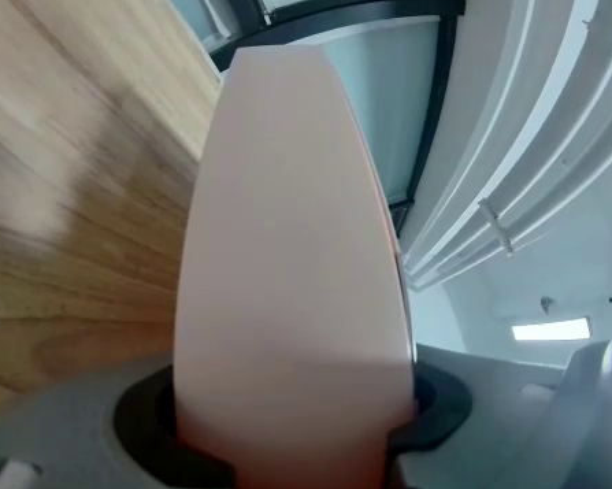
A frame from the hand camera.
Any idea how far the surface at x=449, y=228 is from the surface at x=475, y=177? Tell me briefly.

Estimated: 734 millimetres.

how about the surface at x=379, y=162, is it farther than 3000 millimetres from the camera

no

quick check: the surface at x=457, y=77 or the surface at x=108, y=267 closer to cam? Tell me briefly.

Closer: the surface at x=108, y=267

Depth check: which is nearer the camera, the surface at x=449, y=228 or the surface at x=363, y=374? Answer in a sentence.

The surface at x=363, y=374 is nearer the lens.

